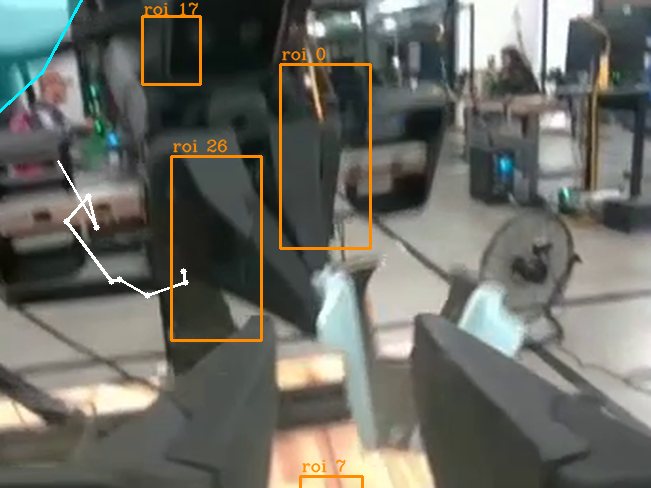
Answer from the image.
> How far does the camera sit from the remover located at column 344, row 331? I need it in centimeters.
16.2
